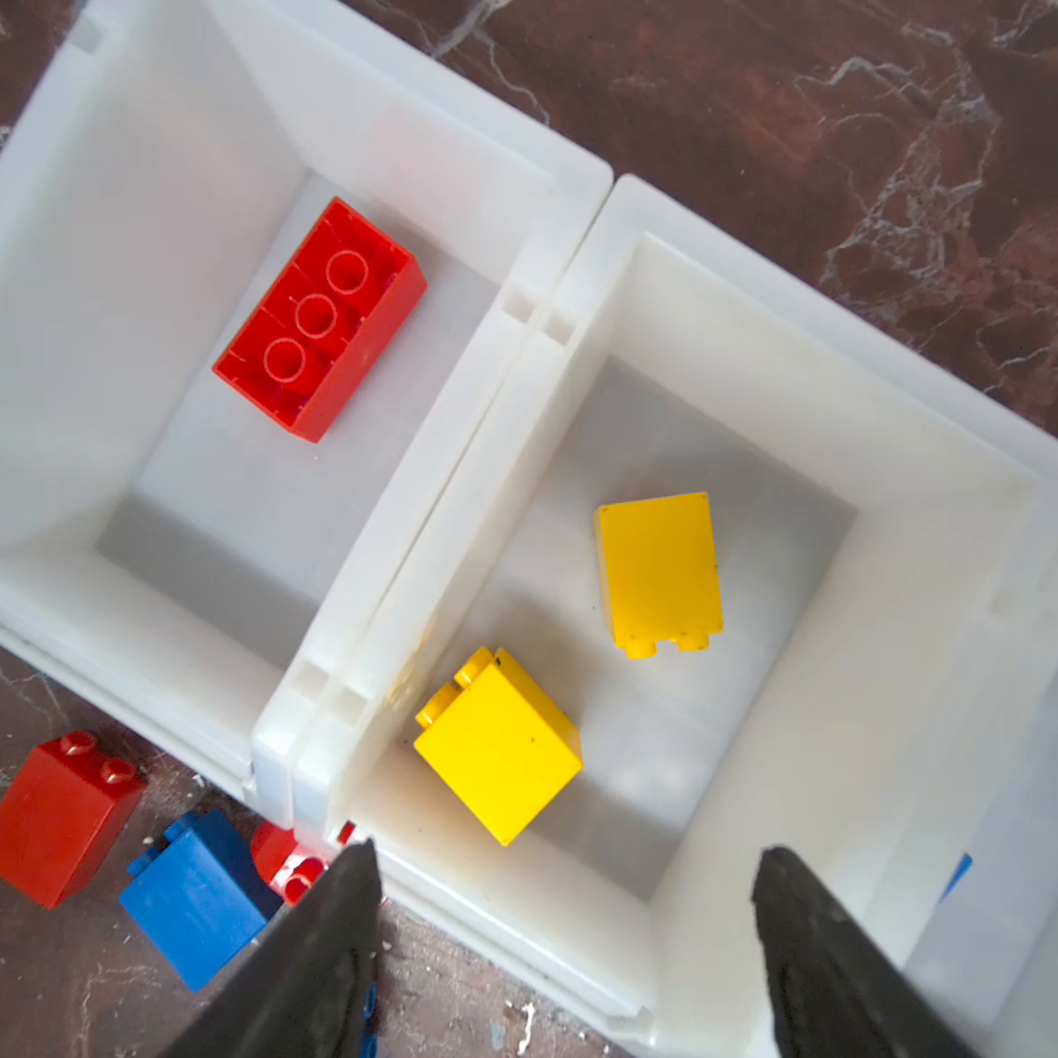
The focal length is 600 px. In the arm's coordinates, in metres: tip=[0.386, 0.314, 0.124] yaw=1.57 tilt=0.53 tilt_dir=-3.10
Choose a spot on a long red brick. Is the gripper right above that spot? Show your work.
Long red brick: at (322, 316)
Going straight down, the gripper lands at: (560, 738)
Offset right in the image ≈ -0.076 m
Offset up in the image ≈ 0.121 m
Image right, in the arm's axes = (cos(yaw), sin(yaw)) = (cos(1.57), sin(1.57)) = (0.001, 1.000)
Image up, in the arm's axes = (-sin(yaw), cos(yaw)) = (-1.000, 0.001)
Move = offset right * image right + offset up * image up = -0.076 * (0.001, 1.000) + 0.121 * (-1.000, 0.001) = (-0.121, -0.076) m
New position = tip + move = (0.386, 0.314) + (-0.121, -0.076) = (0.265, 0.238) m
Distance to move = sqrt((-0.121)^2 + (-0.076)^2) = 0.143 m
Lined up (within 0.02 m)? 0.143 >= 0.02, so no
